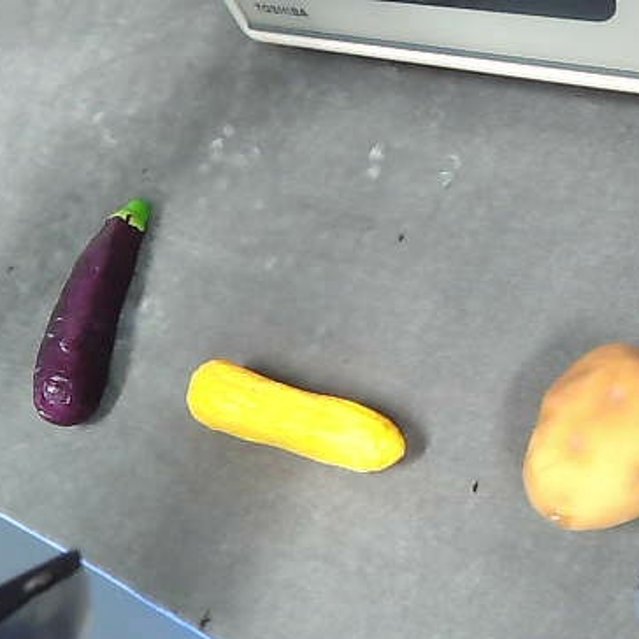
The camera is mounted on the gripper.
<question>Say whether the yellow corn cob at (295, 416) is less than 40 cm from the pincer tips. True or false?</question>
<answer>True</answer>
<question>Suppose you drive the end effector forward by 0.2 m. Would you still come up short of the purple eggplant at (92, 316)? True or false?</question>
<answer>True</answer>
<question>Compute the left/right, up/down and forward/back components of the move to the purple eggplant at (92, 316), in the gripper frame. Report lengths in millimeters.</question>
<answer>Left 170 mm, down 47 mm, forward 368 mm</answer>
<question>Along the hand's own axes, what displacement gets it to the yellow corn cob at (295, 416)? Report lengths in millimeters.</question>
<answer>Left 36 mm, down 76 mm, forward 269 mm</answer>
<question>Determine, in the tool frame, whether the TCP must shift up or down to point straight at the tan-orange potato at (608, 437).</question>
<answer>Down</answer>
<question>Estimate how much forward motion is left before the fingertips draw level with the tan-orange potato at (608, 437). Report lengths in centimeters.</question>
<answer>About 18.9 cm</answer>
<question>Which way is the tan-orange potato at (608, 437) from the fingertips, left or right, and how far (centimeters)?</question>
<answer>Right 10.1 cm</answer>
